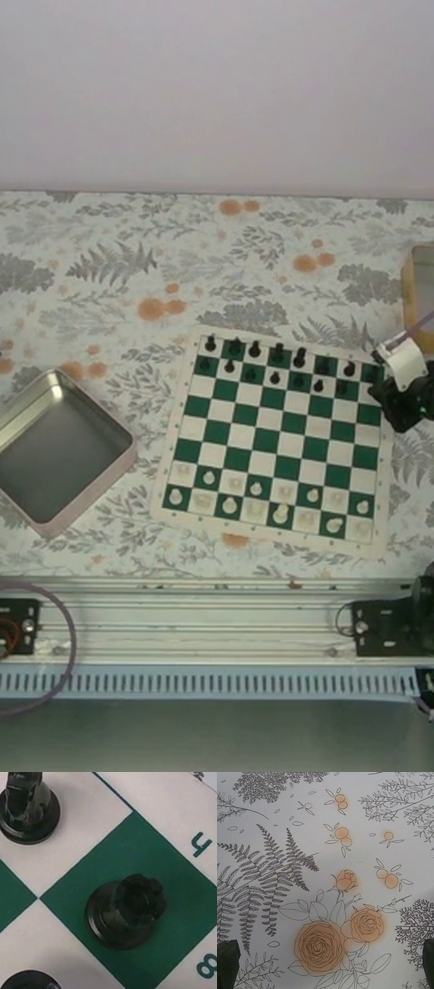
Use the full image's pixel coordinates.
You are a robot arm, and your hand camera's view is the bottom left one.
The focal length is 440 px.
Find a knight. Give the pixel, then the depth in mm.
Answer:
(27, 802), 94 mm

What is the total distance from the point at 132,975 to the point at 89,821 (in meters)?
0.043

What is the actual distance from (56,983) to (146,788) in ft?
0.198

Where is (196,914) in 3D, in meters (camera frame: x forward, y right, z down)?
(0.123, 0.022, 0.009)

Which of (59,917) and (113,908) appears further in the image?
(59,917)

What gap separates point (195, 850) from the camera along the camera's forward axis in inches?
4.99

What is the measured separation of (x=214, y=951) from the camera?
121 millimetres

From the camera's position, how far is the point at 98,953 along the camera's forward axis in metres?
0.116

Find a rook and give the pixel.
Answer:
[123, 912]

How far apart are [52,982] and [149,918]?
0.101 feet

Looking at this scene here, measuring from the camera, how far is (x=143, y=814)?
0.127 m

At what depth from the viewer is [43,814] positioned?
11.2cm

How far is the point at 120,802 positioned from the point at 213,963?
0.050 metres

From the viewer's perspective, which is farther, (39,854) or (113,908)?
(39,854)

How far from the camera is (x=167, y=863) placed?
0.125 metres

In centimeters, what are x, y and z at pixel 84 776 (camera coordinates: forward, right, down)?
(12.6, -0.7, -3.0)

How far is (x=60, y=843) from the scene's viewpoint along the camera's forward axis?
4.76 inches

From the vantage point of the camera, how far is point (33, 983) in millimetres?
105
